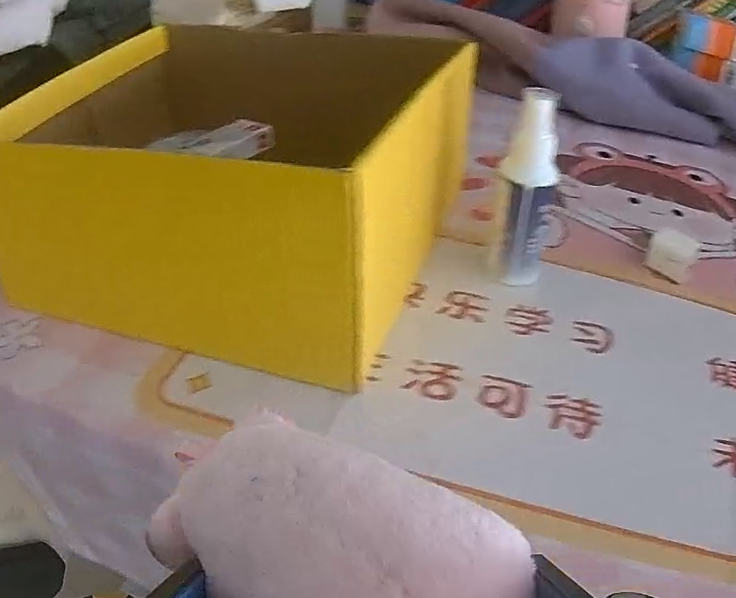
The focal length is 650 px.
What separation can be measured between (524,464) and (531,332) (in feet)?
0.301

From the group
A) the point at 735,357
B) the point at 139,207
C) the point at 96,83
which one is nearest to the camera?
the point at 139,207

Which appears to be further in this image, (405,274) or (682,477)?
(405,274)

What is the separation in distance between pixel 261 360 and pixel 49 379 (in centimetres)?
11.9

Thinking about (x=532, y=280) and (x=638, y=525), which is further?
(x=532, y=280)

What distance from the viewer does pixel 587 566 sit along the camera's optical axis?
0.782 ft

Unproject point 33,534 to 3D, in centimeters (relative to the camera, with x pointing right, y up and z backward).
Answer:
(-8.8, -5.9, -14.7)

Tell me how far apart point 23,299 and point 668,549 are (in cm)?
37.3

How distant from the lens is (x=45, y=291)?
1.134 ft

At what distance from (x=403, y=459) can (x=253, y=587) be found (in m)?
0.178

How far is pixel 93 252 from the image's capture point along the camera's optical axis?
1.015 ft

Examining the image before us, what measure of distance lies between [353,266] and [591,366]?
0.483 feet

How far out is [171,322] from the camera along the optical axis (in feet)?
1.058

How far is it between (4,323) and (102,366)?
88 millimetres

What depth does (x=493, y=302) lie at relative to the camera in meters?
0.371

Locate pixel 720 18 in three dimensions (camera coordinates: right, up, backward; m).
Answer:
(0.387, 0.331, -0.611)

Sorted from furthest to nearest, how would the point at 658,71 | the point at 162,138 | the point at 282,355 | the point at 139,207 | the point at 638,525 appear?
1. the point at 658,71
2. the point at 162,138
3. the point at 282,355
4. the point at 139,207
5. the point at 638,525

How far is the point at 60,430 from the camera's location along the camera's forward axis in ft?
1.018

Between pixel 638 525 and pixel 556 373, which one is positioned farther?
pixel 556 373

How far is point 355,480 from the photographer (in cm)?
12.3

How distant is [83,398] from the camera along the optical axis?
30.9 cm

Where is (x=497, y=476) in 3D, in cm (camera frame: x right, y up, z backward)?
(5.7, -7.7, -27.5)

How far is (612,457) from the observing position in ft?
0.929
